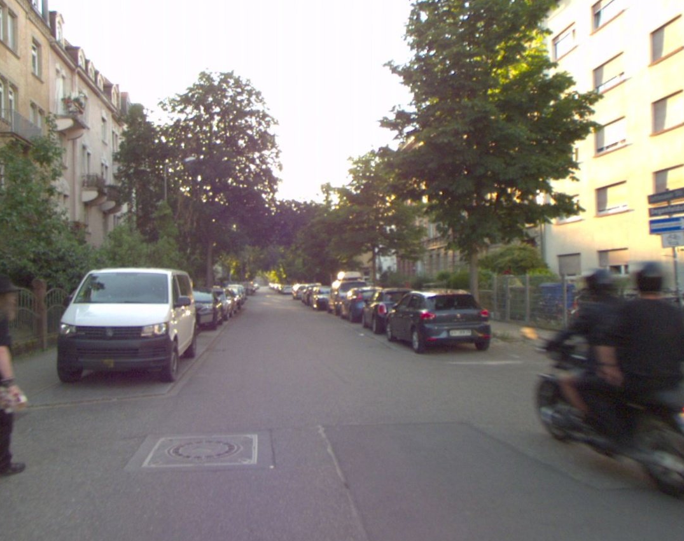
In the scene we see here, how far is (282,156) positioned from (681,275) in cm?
2075

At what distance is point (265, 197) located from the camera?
37429mm

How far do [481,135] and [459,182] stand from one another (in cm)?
124

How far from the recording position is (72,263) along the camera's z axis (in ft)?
57.5

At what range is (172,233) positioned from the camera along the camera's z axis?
3075 centimetres

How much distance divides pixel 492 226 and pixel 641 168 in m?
13.7

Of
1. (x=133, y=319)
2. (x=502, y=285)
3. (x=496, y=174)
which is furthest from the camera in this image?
(x=502, y=285)

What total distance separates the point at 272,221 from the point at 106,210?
1440 centimetres

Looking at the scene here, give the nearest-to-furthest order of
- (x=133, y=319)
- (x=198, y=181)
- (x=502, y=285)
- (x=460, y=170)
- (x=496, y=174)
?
(x=133, y=319) → (x=496, y=174) → (x=460, y=170) → (x=502, y=285) → (x=198, y=181)

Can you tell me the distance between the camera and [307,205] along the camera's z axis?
32.6m

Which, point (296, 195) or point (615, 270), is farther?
point (296, 195)

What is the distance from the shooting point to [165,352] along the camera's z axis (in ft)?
29.4

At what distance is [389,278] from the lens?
43.8m

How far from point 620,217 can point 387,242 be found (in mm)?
10034

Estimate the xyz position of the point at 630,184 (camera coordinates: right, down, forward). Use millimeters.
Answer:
(11841, -3593, 26495)

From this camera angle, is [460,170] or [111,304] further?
[460,170]

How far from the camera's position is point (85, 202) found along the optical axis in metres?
34.9

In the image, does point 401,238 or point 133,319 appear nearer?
point 133,319

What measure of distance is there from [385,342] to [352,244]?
12.7m

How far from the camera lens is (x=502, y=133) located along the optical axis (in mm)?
14796

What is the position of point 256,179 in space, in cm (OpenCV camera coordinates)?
(-504, -499, 3175)

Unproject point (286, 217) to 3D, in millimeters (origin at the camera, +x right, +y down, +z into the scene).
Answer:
(-3509, -3010, 33009)

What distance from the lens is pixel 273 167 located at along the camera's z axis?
3354 cm
